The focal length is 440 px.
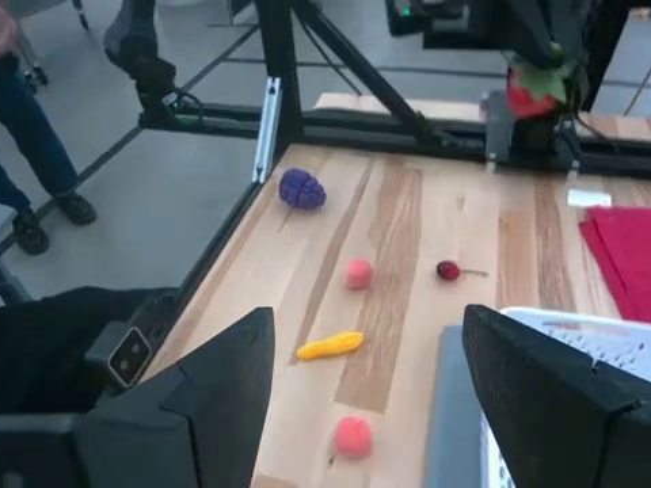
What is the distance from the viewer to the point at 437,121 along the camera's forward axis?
71.1cm

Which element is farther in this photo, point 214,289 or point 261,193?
point 261,193

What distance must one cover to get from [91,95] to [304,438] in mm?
3161

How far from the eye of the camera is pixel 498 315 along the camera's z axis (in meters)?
0.098

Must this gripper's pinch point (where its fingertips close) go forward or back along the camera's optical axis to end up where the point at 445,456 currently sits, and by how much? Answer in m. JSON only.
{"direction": "forward", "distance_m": 0.236}

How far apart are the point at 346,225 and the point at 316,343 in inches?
7.24

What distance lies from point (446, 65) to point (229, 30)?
72.83 inches

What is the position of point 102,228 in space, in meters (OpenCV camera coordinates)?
(-0.961, -0.067, 1.894)

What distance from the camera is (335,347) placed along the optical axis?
419mm

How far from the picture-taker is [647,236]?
1.647 ft

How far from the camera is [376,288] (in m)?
0.482

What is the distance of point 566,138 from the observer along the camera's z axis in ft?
1.974

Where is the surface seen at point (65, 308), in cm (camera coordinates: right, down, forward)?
(-43.4, 10.8, 73.2)

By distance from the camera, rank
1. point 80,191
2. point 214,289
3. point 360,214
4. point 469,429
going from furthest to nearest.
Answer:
point 80,191 > point 360,214 > point 214,289 > point 469,429

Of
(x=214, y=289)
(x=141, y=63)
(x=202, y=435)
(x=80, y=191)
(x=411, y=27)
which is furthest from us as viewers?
(x=80, y=191)

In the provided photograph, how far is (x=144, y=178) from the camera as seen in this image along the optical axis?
214.6 centimetres

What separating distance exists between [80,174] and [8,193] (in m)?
0.512

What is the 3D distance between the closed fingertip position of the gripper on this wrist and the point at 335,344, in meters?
0.321

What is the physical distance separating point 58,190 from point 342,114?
1.687m

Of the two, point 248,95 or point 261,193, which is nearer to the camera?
point 261,193

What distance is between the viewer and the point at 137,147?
236.7cm

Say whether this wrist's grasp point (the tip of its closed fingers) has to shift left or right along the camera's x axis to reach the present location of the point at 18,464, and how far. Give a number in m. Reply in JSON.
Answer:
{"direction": "left", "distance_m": 0.037}

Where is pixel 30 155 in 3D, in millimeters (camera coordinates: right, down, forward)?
(-1210, -364, 1799)

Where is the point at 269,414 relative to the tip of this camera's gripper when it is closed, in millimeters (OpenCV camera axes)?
(-61, 131, 277)

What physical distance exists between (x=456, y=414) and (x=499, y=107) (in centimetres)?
49.4

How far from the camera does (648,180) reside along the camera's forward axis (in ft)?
1.917

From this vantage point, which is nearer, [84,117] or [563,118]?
[563,118]
